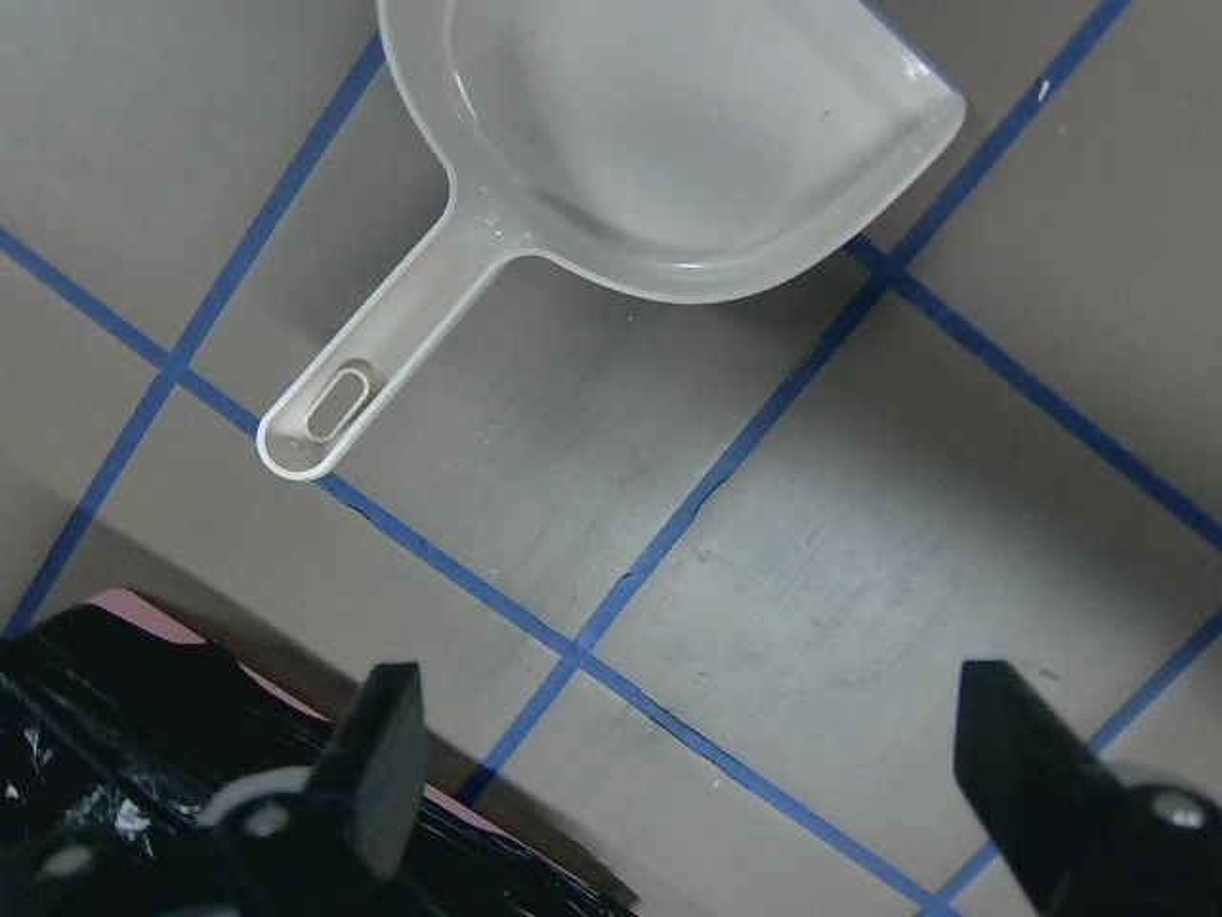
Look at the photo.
<question>Set the gripper width for the handle at (316,421): how wide is it?</question>
<answer>It's about 28 millimetres across.</answer>
<question>Give me the longest visible dimension of the handle at (316,421).</question>
<answer>About 126 millimetres, I think.</answer>
